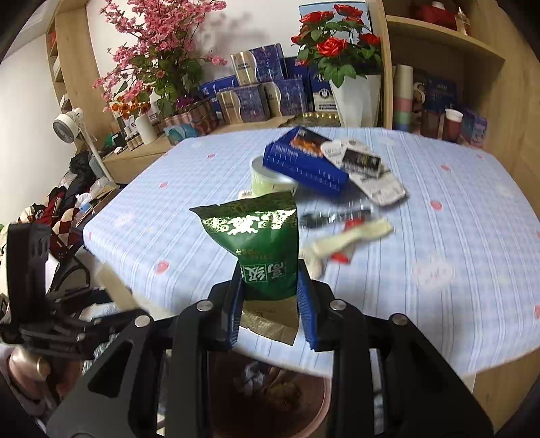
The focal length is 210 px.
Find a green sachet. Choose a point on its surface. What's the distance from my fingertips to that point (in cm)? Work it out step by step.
Where the fingertips would meet: at (272, 273), depth ≈ 12.9 cm
Green sachet: at (257, 230), depth ≈ 11.2 cm
Forward = object depth − fingertip depth = 11.2 − 12.9 = -1.7 cm
Right of the fingertips ≈ -0.8 cm
Down from the fingertips ≈ -2.9 cm
Distance = √(forward² + right² + down²) = √((-1.7)² + (-0.8)² + (-2.9)²) = 3.5 cm
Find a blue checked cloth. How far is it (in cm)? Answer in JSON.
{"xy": [430, 280], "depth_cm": 18.7}
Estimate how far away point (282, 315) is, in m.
0.128
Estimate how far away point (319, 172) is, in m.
0.269
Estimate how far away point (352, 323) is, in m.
0.063
